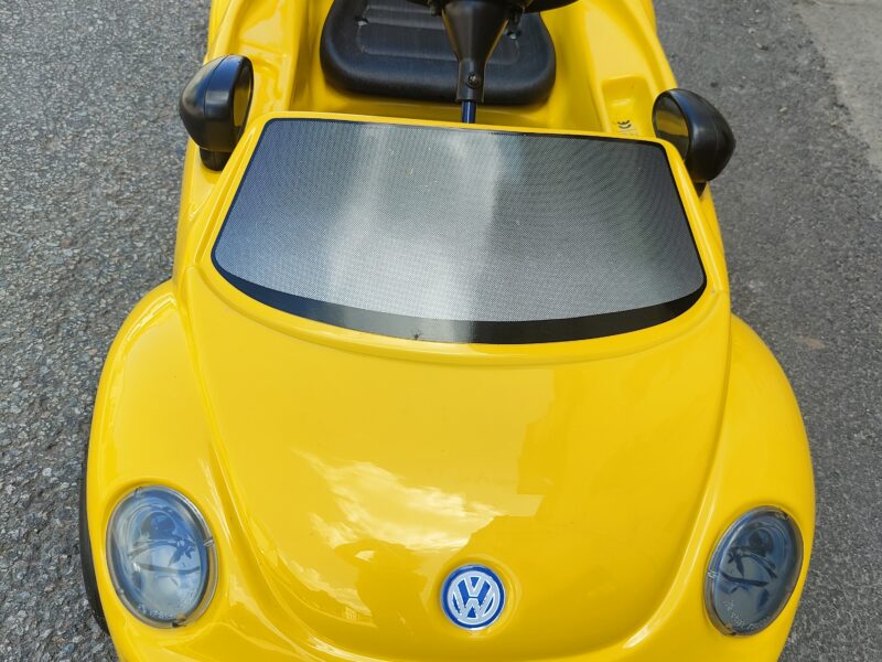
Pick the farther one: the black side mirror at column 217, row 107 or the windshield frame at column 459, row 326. The more distant is the black side mirror.
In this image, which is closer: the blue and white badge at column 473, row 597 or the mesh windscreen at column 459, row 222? the blue and white badge
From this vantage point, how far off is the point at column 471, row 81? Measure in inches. Somewhere near 39.5 in.
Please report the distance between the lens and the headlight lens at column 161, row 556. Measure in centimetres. It's about 78.2 cm away.
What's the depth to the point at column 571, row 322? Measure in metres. Around 0.862 m.
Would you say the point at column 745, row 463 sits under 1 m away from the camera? yes
